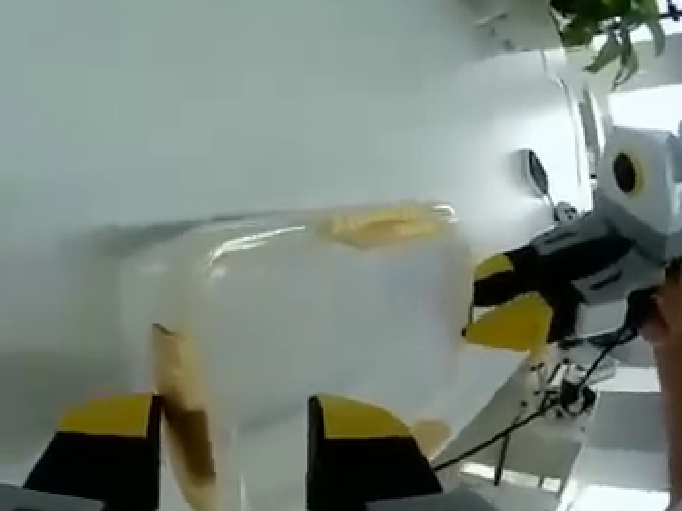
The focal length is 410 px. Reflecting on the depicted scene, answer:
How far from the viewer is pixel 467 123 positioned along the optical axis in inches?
15.80

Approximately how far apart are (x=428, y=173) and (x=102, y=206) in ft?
0.842

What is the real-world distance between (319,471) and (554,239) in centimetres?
23.6

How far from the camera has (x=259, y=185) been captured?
0.204 meters

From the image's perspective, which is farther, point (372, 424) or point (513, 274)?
point (513, 274)

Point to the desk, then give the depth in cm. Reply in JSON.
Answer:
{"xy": [10, 18], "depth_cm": 10.6}

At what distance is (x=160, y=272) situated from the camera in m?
0.164

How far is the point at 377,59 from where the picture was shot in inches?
11.29

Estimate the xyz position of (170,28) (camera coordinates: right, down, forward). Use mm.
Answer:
(-78, -109, 163)

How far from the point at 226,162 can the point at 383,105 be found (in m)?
0.148

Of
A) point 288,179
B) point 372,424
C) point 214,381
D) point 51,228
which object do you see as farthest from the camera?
point 288,179

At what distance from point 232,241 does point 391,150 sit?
15.3 cm

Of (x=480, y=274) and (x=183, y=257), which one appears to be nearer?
(x=183, y=257)

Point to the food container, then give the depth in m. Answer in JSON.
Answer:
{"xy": [302, 348], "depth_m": 0.224}

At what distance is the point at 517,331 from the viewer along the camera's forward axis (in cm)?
20.3

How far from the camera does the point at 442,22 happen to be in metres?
0.383

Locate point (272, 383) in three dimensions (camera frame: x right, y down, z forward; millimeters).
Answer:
(-33, 68, 209)

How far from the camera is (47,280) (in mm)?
128

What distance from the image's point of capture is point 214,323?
0.601 feet
